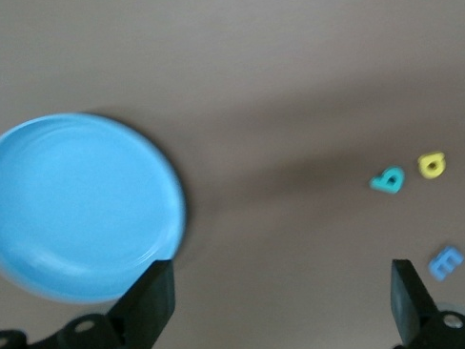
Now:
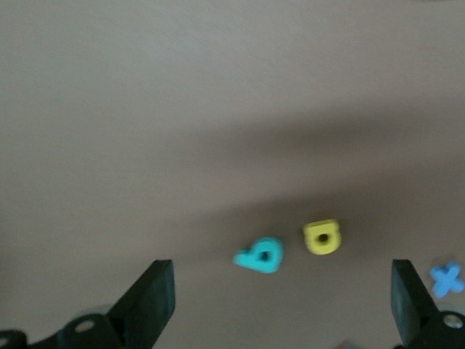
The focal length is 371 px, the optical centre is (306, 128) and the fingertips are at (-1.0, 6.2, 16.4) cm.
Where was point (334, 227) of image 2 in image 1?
[440, 156]
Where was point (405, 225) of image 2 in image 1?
out of view
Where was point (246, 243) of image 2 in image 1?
[378, 171]
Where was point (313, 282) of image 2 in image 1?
[425, 198]
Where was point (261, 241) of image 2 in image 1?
[389, 169]
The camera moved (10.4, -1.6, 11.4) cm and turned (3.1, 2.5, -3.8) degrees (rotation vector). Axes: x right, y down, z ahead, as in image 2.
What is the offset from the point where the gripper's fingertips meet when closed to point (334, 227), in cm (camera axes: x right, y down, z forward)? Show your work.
In image 1: (440, 156)
Lens distortion: small
Without the rotation = (440, 156) rotated by (-3.1, -2.5, 3.8) degrees = (420, 184)
Parallax in x = 420 - 334 = 86 px
Pixels from centre = 420 - 306 = 114 px
Depth = (focal length * move right - pixels from centre * move ahead) / parallax = (371 * 10.4 - 114 * 11.4) / 86 = (3858.4 - 1299.6) / 86 = 2558.8 / 86 = 29.8 cm
Right of the camera = (x - centre x) * depth / focal length = (334 - 306) * 29.8 / 371 = 2.2 cm
Down from the camera = (y - centre y) * depth / focal length = (227 - 128) * 29.8 / 371 = 8.0 cm
Offset = (right, down, depth) - fingertips = (2.2, 8.0, 29.8) - (-1.0, 6.2, 16.4) = (3.2, 1.8, 13.4) cm
Between the fingers? no
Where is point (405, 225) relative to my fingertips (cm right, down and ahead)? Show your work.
In image 1: out of view, so can't triangulate
Depth by eye: about 30.3 cm
Right of the camera = (x - centre x) * depth / focal length = (405 - 306) * 30.3 / 371 = 8.1 cm
Down from the camera = (y - centre y) * depth / focal length = (225 - 128) * 30.3 / 371 = 7.9 cm
Offset = (right, down, depth) - fingertips = (8.1, 7.9, 30.3) - (-1.0, 6.2, 16.4) = (9.1, 1.7, 13.9) cm
Between the fingers? no
